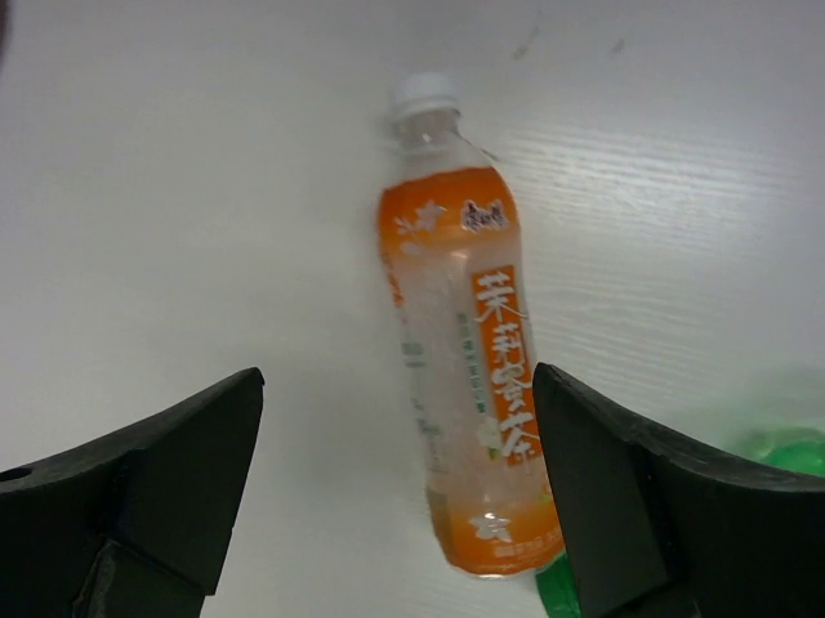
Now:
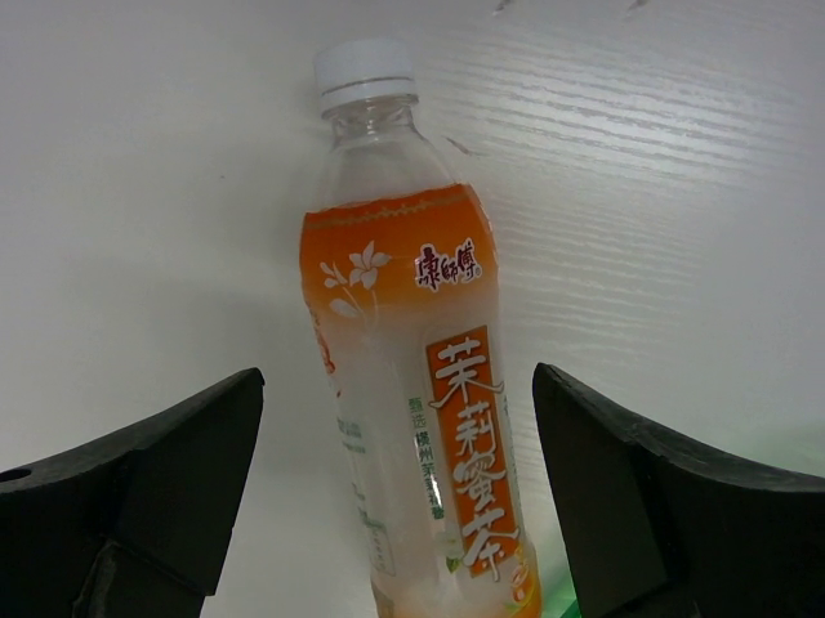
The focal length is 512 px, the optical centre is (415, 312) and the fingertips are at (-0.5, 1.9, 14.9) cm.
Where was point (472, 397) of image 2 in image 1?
[504, 318]
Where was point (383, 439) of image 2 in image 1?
[438, 349]
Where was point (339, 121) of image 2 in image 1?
[408, 129]
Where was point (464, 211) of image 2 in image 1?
[495, 182]
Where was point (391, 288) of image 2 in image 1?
[445, 230]
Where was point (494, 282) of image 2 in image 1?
[518, 236]
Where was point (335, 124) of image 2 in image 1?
[404, 138]
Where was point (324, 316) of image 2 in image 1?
[396, 258]
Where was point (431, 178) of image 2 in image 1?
[471, 161]
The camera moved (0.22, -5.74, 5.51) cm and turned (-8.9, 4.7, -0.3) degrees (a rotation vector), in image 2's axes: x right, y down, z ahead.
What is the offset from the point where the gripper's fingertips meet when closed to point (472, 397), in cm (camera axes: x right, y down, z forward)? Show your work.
Match in image 1: (504, 318)
Lens distortion: small
With the camera's turn undone = (504, 318) rotated by (8.9, -4.7, 0.3) degrees = (462, 239)
Shift in y = 239 - 397 = -158 px
Pixels from centre = 239 - 312 = -73 px
Depth = (focal length * move down - pixels from centre * move ahead) / shift = (512 * (-5.74) - (-73) * 5.51) / (-158) = (-2938.88 - (-402.23)) / (-158) = -2536.65 / (-158) = 16.1 cm
Right of the camera = (x - centre x) * depth / focal length = (472 - 415) * 16.1 / 512 = 1.8 cm
Down from the camera = (y - centre y) * depth / focal length = (397 - 312) * 16.1 / 512 = 2.7 cm
Offset = (right, down, depth) - fingertips = (1.8, 2.7, 16.1) - (-0.5, 1.9, 14.9) = (2.3, 0.8, 1.2) cm
Would closing now pinch that exact spot? maybe
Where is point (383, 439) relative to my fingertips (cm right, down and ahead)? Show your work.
Match in image 1: (438, 349)
Lens distortion: small
With the camera's turn undone = (438, 349) rotated by (8.9, -4.7, 0.3) degrees = (396, 269)
Shift in y = 269 - 439 = -170 px
Pixels from centre = 269 - 312 = -43 px
Depth = (focal length * move down - pixels from centre * move ahead) / shift = (512 * (-5.74) - (-43) * 5.51) / (-170) = (-2938.88 - (-236.93)) / (-170) = -2701.95 / (-170) = 15.9 cm
Right of the camera = (x - centre x) * depth / focal length = (383 - 415) * 15.9 / 512 = -1.0 cm
Down from the camera = (y - centre y) * depth / focal length = (439 - 312) * 15.9 / 512 = 3.9 cm
Offset = (right, down, depth) - fingertips = (-1.0, 3.9, 15.9) - (-0.5, 1.9, 14.9) = (-0.5, 2.0, 1.0) cm
Would closing now pinch that exact spot? no
